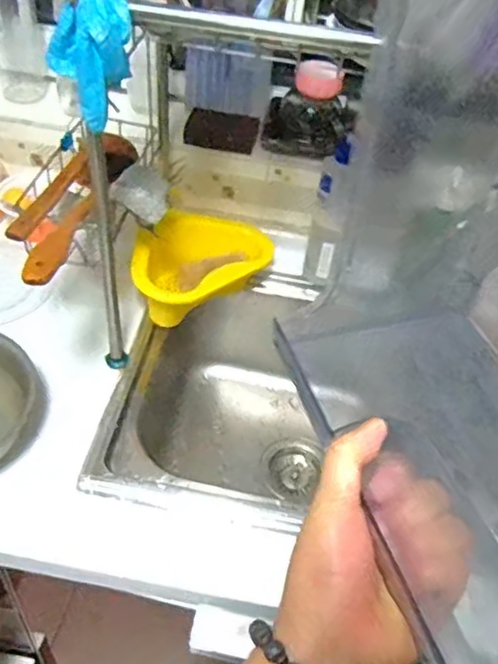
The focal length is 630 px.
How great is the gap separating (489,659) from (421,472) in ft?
0.305

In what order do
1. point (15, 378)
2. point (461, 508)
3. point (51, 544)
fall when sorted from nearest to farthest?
1. point (461, 508)
2. point (51, 544)
3. point (15, 378)

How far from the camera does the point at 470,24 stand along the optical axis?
29.7 cm

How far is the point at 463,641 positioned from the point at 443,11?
0.289 m

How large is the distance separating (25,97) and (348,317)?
0.607 m

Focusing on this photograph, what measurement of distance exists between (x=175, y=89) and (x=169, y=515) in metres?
0.683

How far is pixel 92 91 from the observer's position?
523mm

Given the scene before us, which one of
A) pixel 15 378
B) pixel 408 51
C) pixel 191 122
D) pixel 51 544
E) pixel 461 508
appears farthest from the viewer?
pixel 191 122

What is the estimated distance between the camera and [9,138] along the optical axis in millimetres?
964

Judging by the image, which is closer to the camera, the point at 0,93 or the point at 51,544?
the point at 51,544

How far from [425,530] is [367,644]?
2.45 inches

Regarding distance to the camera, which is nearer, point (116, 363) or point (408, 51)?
point (408, 51)

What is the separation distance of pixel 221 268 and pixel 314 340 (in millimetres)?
227

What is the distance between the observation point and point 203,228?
0.914 meters

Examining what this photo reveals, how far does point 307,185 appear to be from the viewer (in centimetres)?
93.8

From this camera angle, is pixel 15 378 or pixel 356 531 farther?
pixel 15 378

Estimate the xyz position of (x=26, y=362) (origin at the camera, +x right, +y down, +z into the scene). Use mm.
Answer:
(-263, 35, 744)

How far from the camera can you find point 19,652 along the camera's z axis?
2.926 ft

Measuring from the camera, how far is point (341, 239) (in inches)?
38.00

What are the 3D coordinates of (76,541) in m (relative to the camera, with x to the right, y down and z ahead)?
(-0.181, 0.220, 0.664)

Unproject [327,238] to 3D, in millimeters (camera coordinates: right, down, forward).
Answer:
(120, -144, 969)

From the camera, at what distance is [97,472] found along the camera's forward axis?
70.5 cm

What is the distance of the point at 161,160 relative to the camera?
922mm
